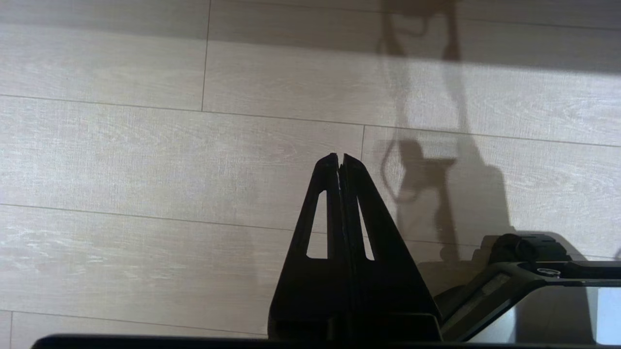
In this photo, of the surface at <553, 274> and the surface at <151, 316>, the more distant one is the surface at <151, 316>.
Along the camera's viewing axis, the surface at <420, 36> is 54.3 cm out.
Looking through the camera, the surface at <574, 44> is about 53.6 cm away.
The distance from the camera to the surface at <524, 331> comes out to 31.9 cm.
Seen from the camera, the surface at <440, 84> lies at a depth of 54.7 cm.
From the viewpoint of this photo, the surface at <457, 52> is 54.3 cm away.
